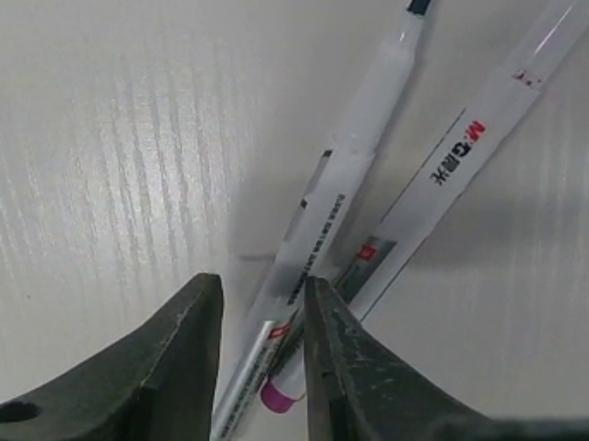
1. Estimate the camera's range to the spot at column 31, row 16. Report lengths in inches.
5.4in.
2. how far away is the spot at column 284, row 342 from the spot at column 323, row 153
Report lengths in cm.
5.1cm.
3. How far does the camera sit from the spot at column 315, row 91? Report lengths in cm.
14.0cm.
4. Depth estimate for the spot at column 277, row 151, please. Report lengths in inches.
5.8in.
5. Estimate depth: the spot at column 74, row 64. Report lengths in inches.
5.6in.
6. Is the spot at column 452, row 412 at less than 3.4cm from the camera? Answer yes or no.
No.
